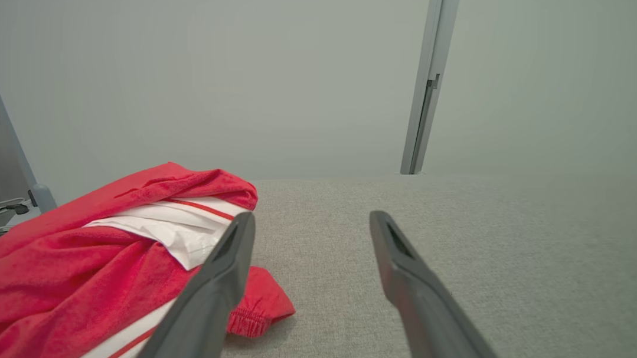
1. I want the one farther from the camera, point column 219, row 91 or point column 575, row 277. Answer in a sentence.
Of point column 219, row 91 and point column 575, row 277, the one farther from the camera is point column 219, row 91.
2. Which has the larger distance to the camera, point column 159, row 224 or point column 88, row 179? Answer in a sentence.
Of the two, point column 159, row 224 and point column 88, row 179, the farther is point column 88, row 179.
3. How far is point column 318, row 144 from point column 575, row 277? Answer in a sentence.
The direct distance between point column 318, row 144 and point column 575, row 277 works out to 59.8 cm.
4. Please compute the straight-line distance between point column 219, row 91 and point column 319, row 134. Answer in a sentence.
The vector from point column 219, row 91 to point column 319, row 134 has a length of 26.2 cm.
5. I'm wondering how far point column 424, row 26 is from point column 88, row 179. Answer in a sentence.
The distance separating point column 88, row 179 and point column 424, row 26 is roughly 92.5 cm.
